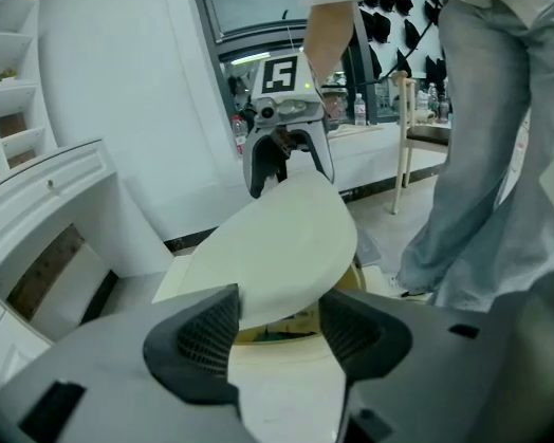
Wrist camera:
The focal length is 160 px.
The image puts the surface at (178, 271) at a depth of 21.5 centimeters.
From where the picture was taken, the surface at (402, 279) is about 40.3 centimeters away.
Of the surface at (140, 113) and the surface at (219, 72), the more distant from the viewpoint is the surface at (219, 72).
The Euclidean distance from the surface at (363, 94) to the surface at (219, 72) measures 86.5 centimeters.
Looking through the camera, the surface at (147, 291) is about 71.3 centimeters away.
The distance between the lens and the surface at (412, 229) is 62.3 centimeters.
